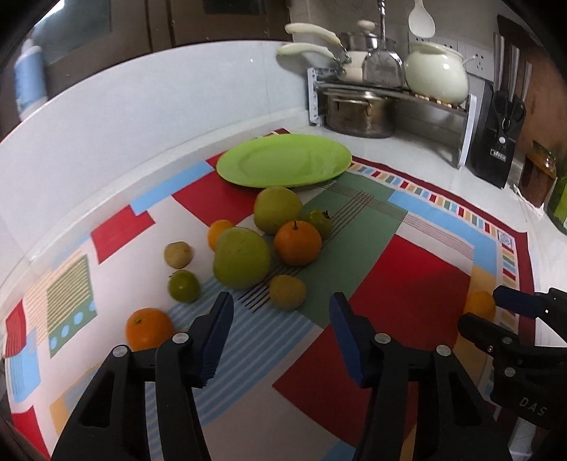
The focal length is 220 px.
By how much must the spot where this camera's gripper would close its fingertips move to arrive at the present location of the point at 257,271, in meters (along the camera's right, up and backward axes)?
(-0.017, 0.012, -0.031)

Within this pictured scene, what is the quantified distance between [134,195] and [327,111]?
1.544 ft

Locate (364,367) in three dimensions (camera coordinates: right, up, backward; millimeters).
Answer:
(29, -44, -63)

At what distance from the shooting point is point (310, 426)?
98mm

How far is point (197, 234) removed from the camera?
0.240 m

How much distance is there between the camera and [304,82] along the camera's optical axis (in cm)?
46.7

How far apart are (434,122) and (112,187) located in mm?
782

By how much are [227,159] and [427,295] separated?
1.145 ft

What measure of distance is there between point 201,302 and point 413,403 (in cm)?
18.5

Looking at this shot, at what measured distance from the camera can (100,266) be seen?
214 mm

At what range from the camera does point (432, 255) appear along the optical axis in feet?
0.606

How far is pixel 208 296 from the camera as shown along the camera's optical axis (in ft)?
0.584

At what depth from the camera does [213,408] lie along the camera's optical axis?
0.358 ft

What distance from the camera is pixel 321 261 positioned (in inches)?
7.71

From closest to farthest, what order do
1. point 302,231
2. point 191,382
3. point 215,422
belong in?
point 191,382
point 215,422
point 302,231

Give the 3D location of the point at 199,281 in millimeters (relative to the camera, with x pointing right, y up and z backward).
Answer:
(-76, -38, -191)

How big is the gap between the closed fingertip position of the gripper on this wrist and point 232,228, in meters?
0.071

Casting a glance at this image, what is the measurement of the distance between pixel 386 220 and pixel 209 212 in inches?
8.61

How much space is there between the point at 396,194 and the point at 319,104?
0.380 meters

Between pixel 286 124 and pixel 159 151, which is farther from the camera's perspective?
pixel 286 124

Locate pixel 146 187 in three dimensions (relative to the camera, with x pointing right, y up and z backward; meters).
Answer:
(-0.227, 0.089, -0.309)

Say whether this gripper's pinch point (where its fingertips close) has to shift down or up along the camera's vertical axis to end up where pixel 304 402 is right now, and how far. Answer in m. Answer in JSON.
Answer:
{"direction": "down", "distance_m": 0.068}

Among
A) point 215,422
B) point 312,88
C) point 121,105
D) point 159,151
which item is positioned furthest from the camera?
point 312,88

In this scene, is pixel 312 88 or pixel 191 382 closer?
pixel 191 382

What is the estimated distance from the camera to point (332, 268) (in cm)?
18.9

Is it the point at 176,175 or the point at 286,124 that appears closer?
the point at 176,175

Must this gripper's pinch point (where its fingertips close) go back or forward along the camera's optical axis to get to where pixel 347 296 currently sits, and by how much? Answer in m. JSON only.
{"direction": "forward", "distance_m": 0.036}
